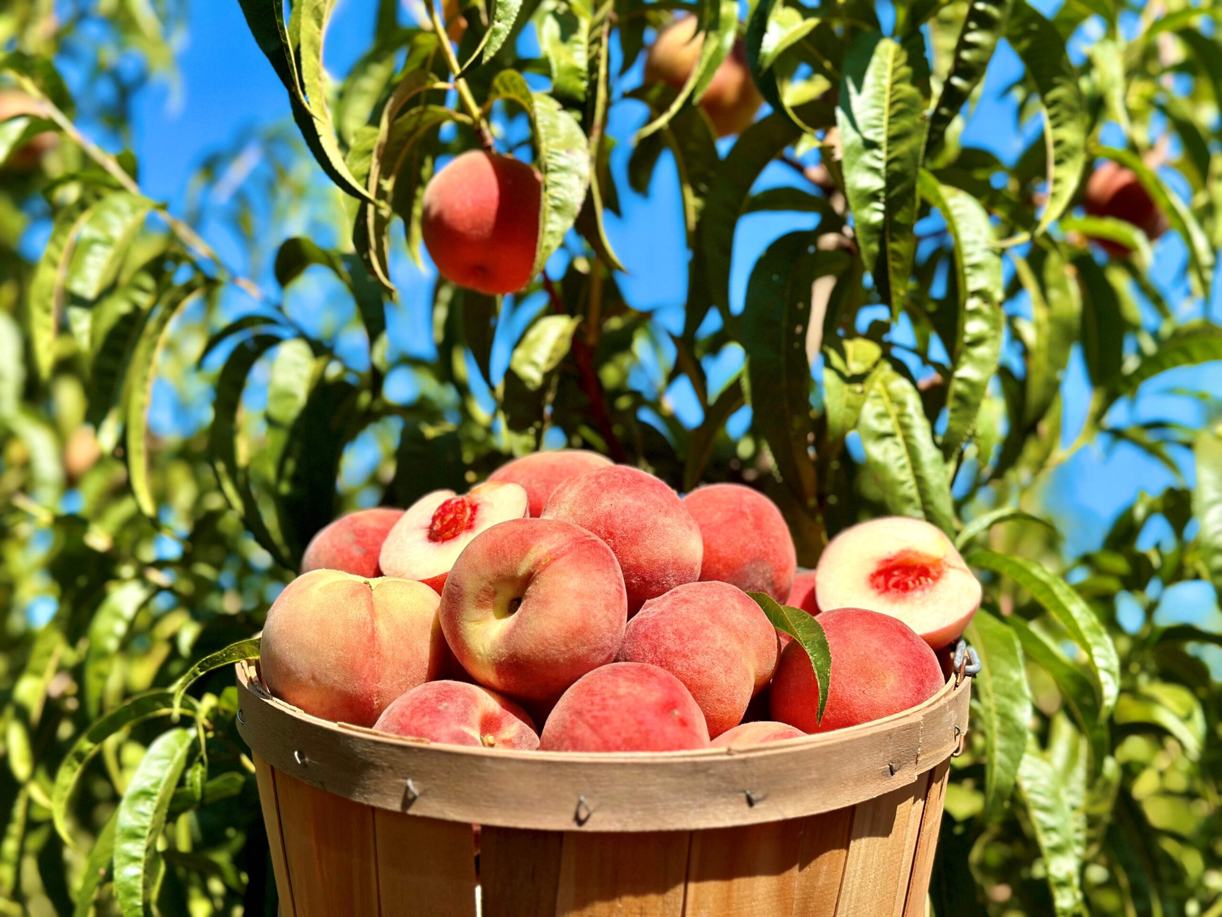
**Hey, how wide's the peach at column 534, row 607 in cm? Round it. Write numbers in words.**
seven centimetres

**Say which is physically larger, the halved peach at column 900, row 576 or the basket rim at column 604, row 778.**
the basket rim

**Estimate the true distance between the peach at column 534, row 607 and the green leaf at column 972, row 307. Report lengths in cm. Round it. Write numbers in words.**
twenty-seven centimetres

